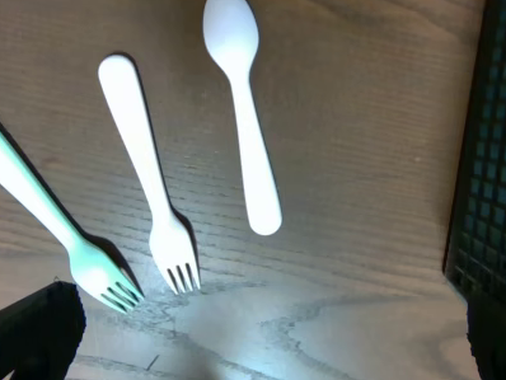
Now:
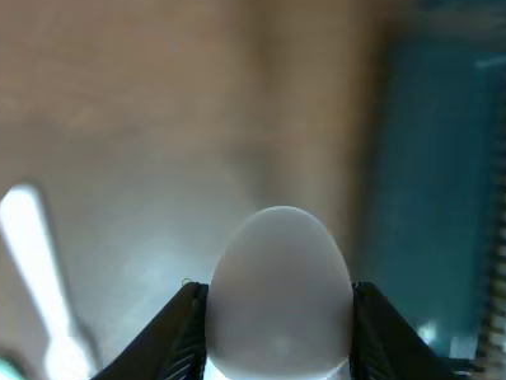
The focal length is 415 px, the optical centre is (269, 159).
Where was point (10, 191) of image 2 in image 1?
[107, 60]
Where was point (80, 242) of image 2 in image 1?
[182, 121]
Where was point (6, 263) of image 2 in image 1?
[101, 143]
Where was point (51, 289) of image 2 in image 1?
[149, 172]
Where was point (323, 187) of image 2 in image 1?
[440, 68]
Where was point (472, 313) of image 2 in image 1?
out of view
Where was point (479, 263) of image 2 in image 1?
out of view
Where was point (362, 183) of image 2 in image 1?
[480, 66]
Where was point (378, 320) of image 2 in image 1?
on the gripper
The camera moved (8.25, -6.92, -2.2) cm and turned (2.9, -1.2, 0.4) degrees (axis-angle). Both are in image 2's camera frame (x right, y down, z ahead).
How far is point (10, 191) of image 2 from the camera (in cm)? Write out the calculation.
Same point in image 1: (107, 60)
Lens distortion: small
With the camera's turn undone = (107, 60) rotated by (-2.9, 1.2, -0.4) degrees = (118, 84)
Shift in x = 118 − 10 = 108 px
Pixels from centre = 118 − 269 = -151 px
Depth = (focal length × move right − pixels from centre × move ahead) ÷ shift = (415 × 8.25 − (-151) × (-2.2)) ÷ 108 = (3423.75 − 332.2) ÷ 108 = 3091.55 ÷ 108 = 28.6 cm
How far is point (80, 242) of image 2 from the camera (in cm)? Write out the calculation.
Same point in image 1: (182, 121)
Lens distortion: small
With the camera's turn undone = (182, 121) rotated by (-2.9, 1.2, -0.4) degrees = (191, 143)
Shift in x = 191 − 80 = 111 px
Pixels from centre = 191 − 269 = -78 px
Depth = (focal length × move right − pixels from centre × move ahead) ÷ shift = (415 × 8.25 − (-78) × (-2.2)) ÷ 111 = (3423.75 − 171.6) ÷ 111 = 3252.15 ÷ 111 = 29.3 cm
